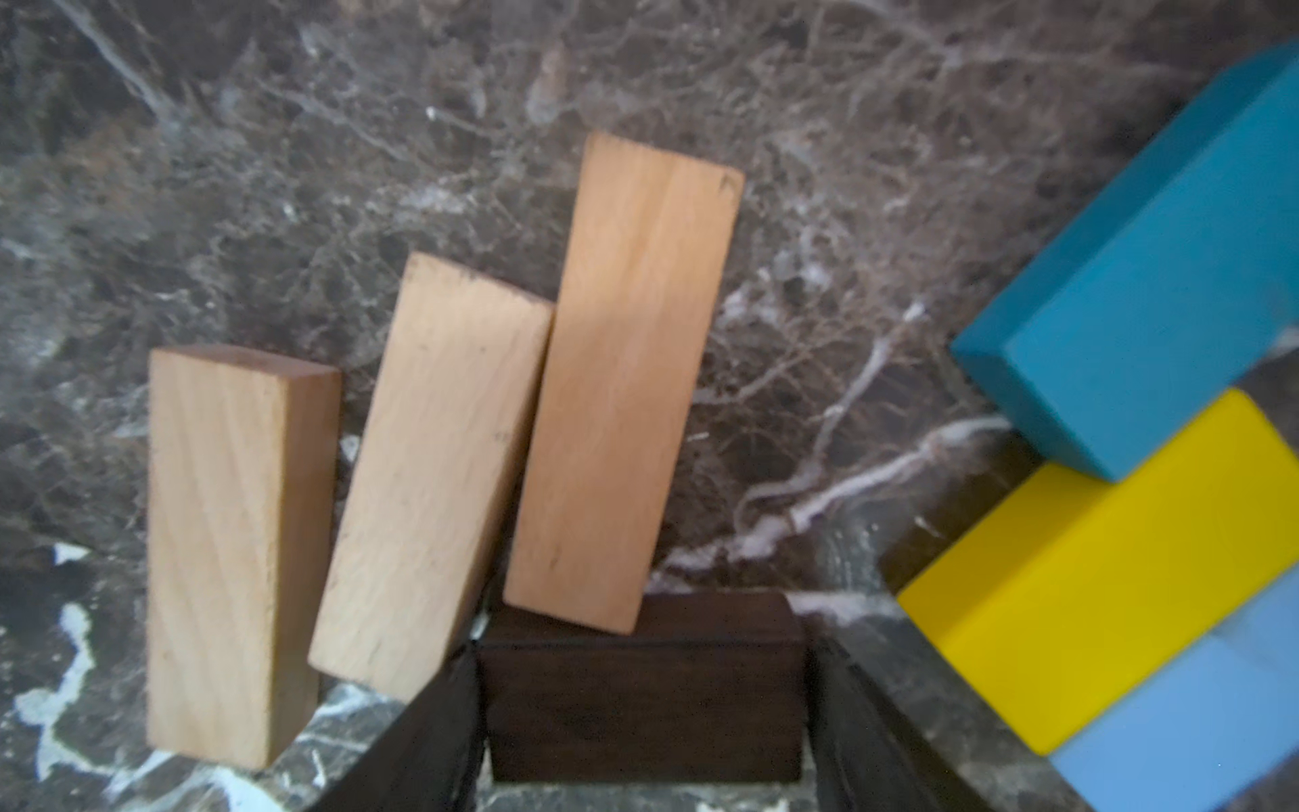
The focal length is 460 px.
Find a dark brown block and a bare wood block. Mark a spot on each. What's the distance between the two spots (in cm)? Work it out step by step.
Dark brown block: at (632, 725), depth ≈ 8.3 cm
Bare wood block: at (625, 379), depth ≈ 7.4 cm
Difference in the image plane ≈ 5.8 cm
Depth difference = 8.3 - 7.4 = 0.9 cm
Total distance = √(difference in the image plane² + depth difference²) = √(5.8² + 0.9²) = 5.9 cm
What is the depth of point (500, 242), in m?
0.085
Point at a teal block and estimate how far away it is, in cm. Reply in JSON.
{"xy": [1152, 281], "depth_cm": 6.8}
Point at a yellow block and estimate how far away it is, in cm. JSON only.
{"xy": [1097, 582], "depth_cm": 7.6}
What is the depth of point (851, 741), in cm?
7.5
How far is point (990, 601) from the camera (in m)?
0.078
